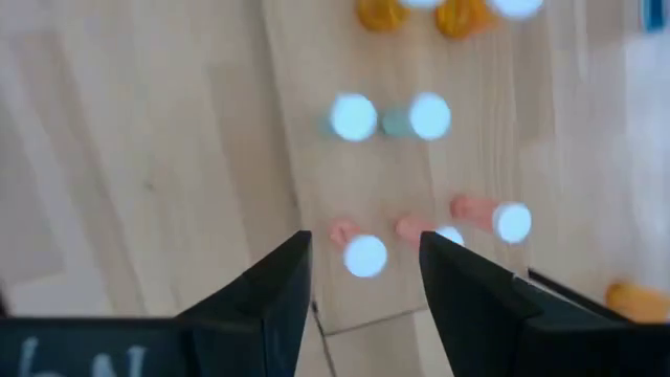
The camera defines the axes x right, y down, z forward. What's the position of the small pink bottle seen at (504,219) relative to it in m?
(0.115, 0.021, 0.227)

